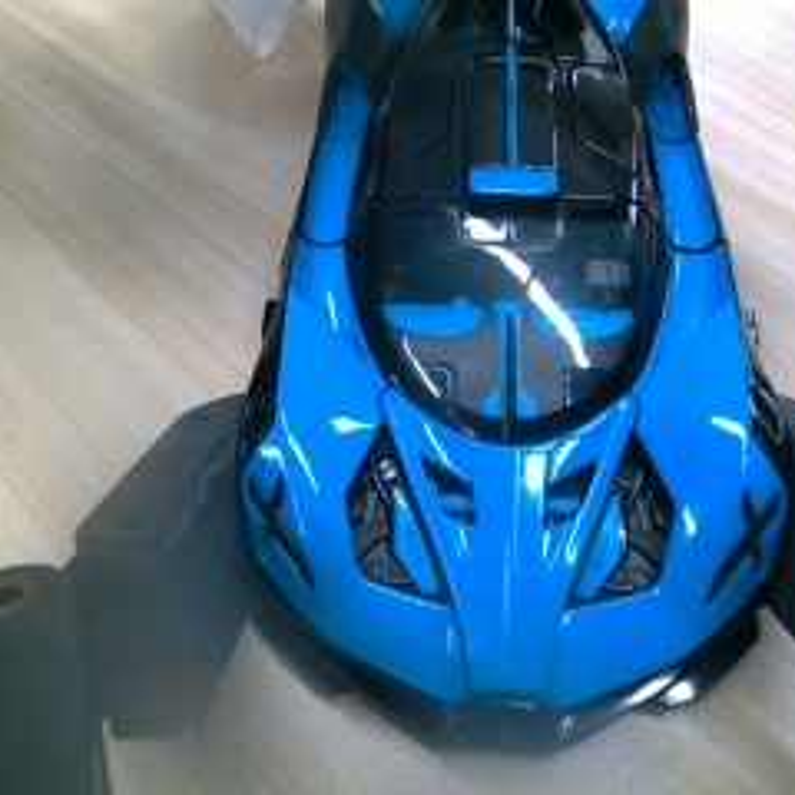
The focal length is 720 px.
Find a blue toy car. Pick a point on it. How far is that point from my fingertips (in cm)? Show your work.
Where the fingertips would meet: pixel (489, 438), depth ≈ 11.2 cm
Blue toy car: pixel (515, 435), depth ≈ 8.6 cm
Forward = object depth − fingertip depth = 8.6 − 11.2 = -2.6 cm
Right of the fingertips ≈ 0.1 cm
Down from the fingertips ≈ -0.2 cm
Distance = √(forward² + right² + down²) = √((-2.6)² + 0.1² + (-0.2)²) = 2.6 cm
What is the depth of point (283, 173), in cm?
14.4
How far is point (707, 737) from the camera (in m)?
0.09
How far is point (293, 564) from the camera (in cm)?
7.5
